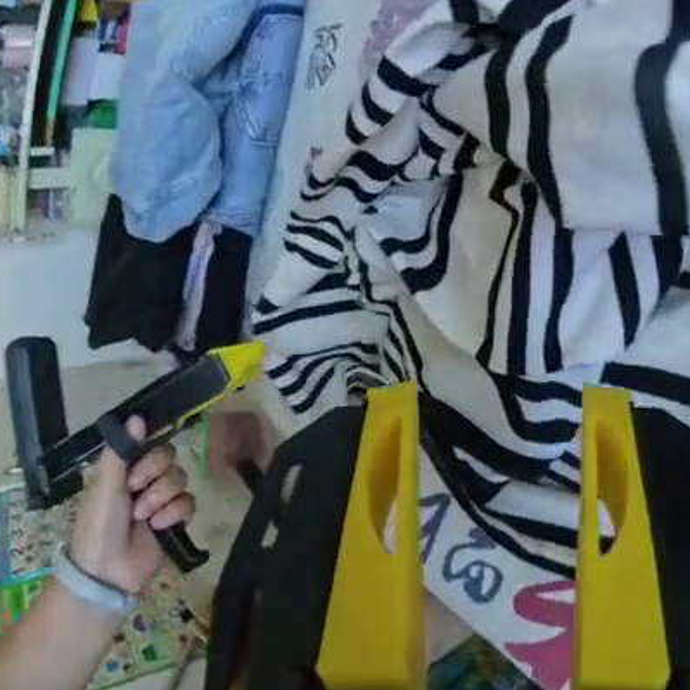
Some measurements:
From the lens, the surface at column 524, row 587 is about 10 in away.
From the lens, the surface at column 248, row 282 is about 24 in away.
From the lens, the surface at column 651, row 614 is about 2 in away.
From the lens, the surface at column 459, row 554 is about 12 in away.
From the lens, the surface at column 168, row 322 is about 23 in away.
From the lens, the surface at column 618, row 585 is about 2 in away.
